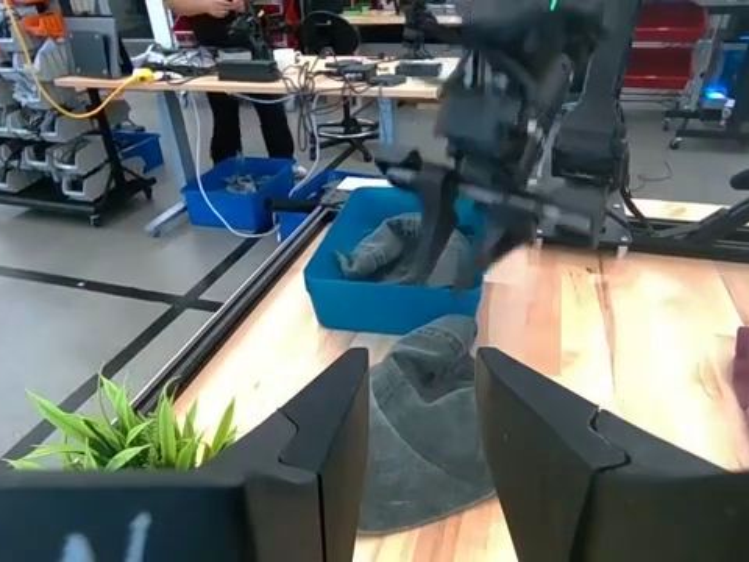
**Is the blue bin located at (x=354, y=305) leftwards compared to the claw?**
Yes.

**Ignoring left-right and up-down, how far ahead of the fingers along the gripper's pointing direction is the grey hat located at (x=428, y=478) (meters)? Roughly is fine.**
0.21 meters.

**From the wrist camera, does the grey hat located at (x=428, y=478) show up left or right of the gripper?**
Right.

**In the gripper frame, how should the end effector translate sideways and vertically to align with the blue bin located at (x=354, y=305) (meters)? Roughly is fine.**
Left: 0.04 meters, then down: 0.14 meters.

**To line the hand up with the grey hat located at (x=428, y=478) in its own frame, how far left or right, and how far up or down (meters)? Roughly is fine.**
Right: 0.03 meters, then down: 0.21 meters.

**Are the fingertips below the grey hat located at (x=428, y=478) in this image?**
No.

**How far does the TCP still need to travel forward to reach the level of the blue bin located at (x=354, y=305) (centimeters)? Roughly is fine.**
38 centimeters.

